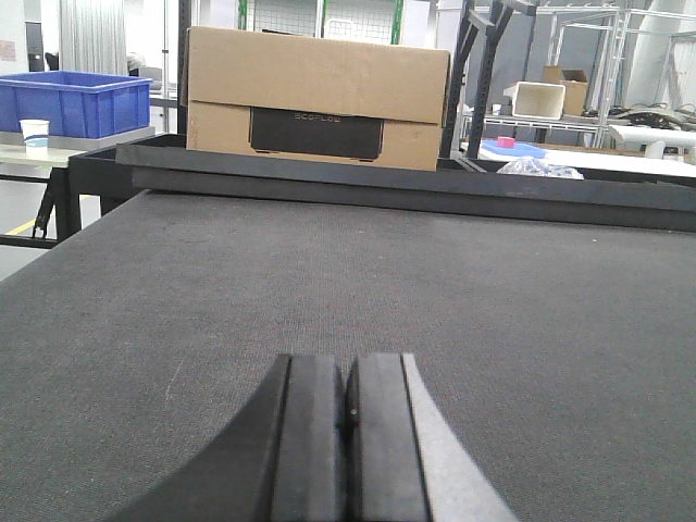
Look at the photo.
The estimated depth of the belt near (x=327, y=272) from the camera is 0.659 metres.
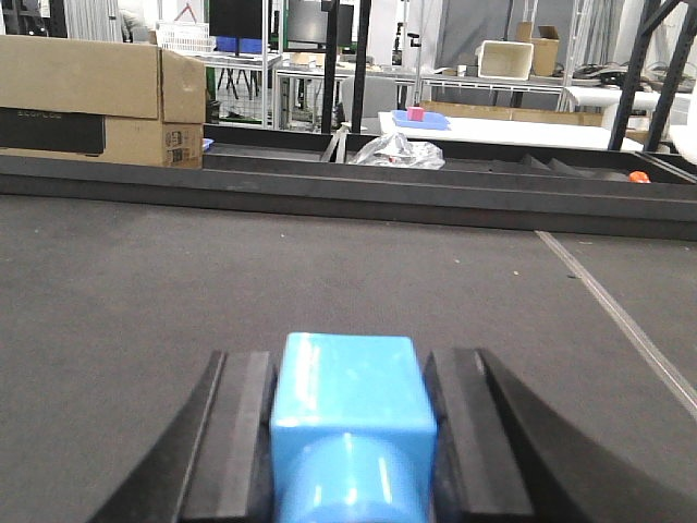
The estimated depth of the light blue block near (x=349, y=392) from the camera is 0.096 metres.
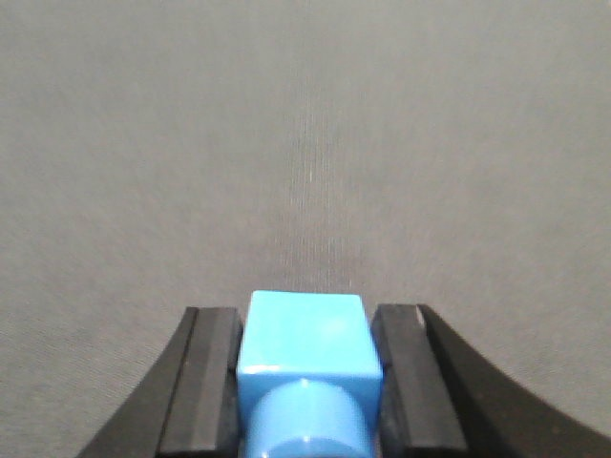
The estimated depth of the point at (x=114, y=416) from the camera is 0.079 metres.
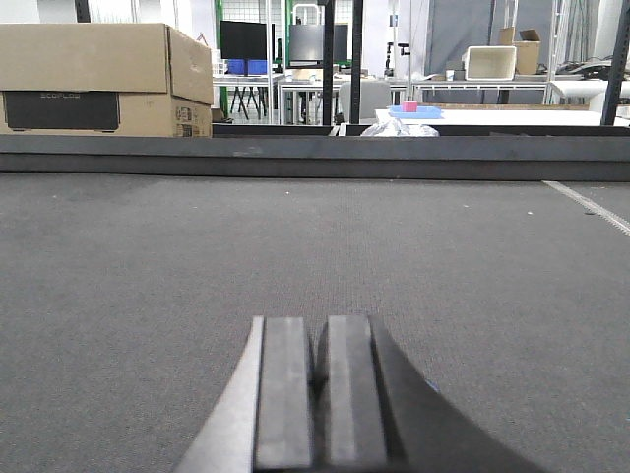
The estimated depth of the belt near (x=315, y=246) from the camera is 0.626 metres.
